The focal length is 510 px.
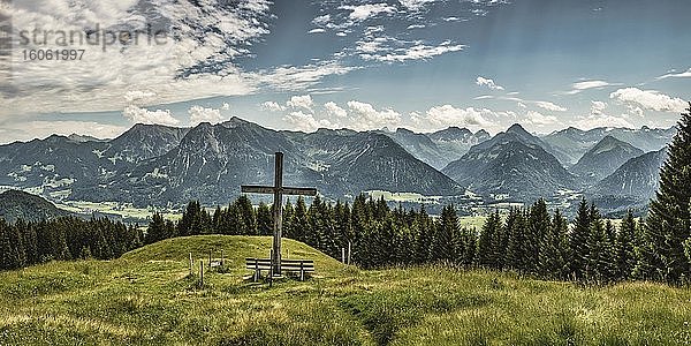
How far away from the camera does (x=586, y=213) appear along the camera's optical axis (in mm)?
69062

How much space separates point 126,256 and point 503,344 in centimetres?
5975

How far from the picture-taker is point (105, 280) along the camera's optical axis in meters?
37.3

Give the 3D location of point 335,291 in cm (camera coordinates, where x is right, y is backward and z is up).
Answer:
(-51, -2666, -616)

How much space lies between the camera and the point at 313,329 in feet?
61.9

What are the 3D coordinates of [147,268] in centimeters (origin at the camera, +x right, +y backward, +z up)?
(-1727, -4462, -831)

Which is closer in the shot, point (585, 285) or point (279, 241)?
point (585, 285)

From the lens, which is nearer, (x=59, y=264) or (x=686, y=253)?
(x=686, y=253)

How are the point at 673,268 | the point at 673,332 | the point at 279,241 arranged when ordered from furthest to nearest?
the point at 673,268, the point at 279,241, the point at 673,332

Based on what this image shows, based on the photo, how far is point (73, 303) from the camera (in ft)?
87.2

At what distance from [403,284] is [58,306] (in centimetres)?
1766

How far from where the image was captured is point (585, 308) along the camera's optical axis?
16.9 meters

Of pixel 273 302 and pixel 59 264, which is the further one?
pixel 59 264

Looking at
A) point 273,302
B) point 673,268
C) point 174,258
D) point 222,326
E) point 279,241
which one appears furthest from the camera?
point 174,258

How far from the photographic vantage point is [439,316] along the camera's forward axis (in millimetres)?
19109

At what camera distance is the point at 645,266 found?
46031 millimetres

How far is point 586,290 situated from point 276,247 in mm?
19275

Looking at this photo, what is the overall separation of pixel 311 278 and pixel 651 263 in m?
32.2

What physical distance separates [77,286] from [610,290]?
3250cm

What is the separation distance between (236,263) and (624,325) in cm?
4054

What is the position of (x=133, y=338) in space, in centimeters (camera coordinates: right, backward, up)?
(-780, -1873, -607)

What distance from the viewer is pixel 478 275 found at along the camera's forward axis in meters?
30.0

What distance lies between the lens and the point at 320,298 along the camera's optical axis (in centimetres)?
2533
